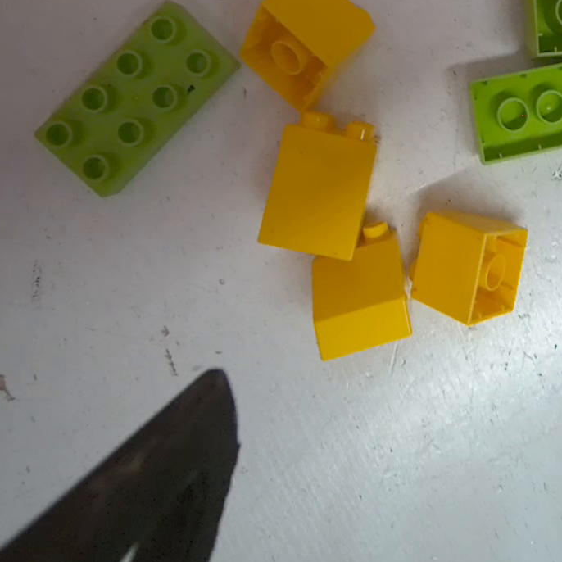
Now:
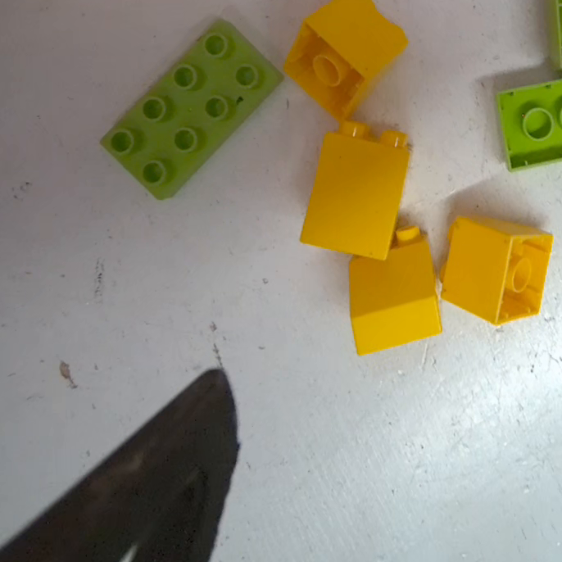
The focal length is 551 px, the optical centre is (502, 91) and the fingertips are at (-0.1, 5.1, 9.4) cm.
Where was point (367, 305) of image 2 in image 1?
[332, 308]
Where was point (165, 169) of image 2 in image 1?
[109, 164]
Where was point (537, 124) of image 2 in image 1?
[511, 114]
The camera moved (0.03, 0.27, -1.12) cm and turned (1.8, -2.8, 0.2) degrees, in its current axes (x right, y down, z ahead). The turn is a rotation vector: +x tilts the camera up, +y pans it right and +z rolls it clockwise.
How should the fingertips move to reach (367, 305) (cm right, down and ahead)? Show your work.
Match in image 1: (332, 308)
Lens distortion: small
Without the rotation = (332, 308) rotated by (-1.8, 2.8, -0.2) degrees = (360, 326)
Disparity in y = 326 - 305 = 21 px
Pixels from centre = 326 - 91 = 235 px
Depth = (focal length * move down - pixels from centre * move ahead) / disparity = (551 * 0.27 - 235 * (-1.12)) / 21 = (148.77 - (-263.2)) / 21 = 411.97 / 21 = 19.6 cm
Right of the camera ~ -4.8 cm
Down from the camera ~ 7.1 cm
From the fingertips = (right, down, depth) - fingertips = (-4.8, 7.1, 19.6) - (-0.1, 5.1, 9.4) = (-4.7, 2.0, 10.2) cm
Between the fingers? no
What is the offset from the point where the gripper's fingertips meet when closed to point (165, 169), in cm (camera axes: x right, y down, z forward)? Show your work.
Match in image 1: (109, 164)
Lens distortion: small
Without the rotation = (109, 164) rotated by (-1.8, 2.8, -0.2) degrees = (147, 180)
Disparity in x = 147 - 165 = -18 px
Pixels from centre = 147 - 502 = -355 px
Depth = (focal length * move right - pixels from centre * move ahead) / disparity = (551 * 0.03 - (-355) * (-1.12)) / (-18) = (16.53 - 397.6) / (-18) = -381.07 / (-18) = 21.2 cm
Right of the camera ~ -13.0 cm
Down from the camera ~ 2.8 cm
From the fingertips = (right, down, depth) - fingertips = (-13.0, 2.8, 21.2) - (-0.1, 5.1, 9.4) = (-12.9, -2.3, 11.8) cm
Between the fingers? no
